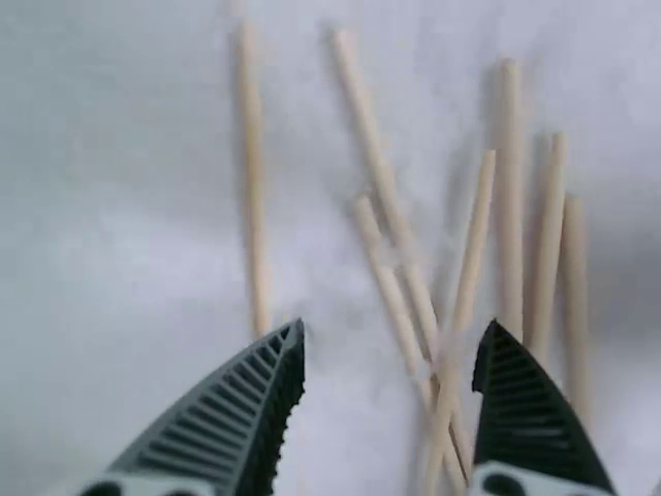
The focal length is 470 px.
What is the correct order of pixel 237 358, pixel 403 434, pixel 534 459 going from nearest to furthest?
pixel 534 459, pixel 237 358, pixel 403 434

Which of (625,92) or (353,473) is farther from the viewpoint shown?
(353,473)

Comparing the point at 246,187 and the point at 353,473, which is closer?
the point at 246,187

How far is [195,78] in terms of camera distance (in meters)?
0.14

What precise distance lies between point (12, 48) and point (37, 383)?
11.8cm

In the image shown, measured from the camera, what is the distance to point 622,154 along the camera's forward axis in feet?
0.47

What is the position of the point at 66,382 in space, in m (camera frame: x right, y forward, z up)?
(-0.099, 0.176, -0.050)

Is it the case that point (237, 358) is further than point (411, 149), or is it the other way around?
point (411, 149)

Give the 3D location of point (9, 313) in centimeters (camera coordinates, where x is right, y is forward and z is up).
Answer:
(-11.4, 16.6, -2.3)

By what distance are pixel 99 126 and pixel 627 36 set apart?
0.16 metres

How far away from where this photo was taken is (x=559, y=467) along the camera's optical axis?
0.256 ft

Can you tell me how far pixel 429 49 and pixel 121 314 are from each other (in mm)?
134

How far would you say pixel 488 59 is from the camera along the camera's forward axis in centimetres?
13.6

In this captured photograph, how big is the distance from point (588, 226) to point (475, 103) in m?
0.06

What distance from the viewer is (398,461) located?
0.19m

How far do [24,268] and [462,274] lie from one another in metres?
0.15

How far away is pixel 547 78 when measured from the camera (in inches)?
5.40

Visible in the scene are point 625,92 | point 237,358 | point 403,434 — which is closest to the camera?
point 237,358

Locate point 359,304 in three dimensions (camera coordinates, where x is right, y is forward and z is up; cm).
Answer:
(1.0, 16.4, -2.0)

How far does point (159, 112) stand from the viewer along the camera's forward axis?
0.14m

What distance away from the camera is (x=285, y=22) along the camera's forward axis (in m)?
0.13

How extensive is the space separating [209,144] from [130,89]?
0.03 metres

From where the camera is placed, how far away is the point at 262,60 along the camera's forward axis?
136mm
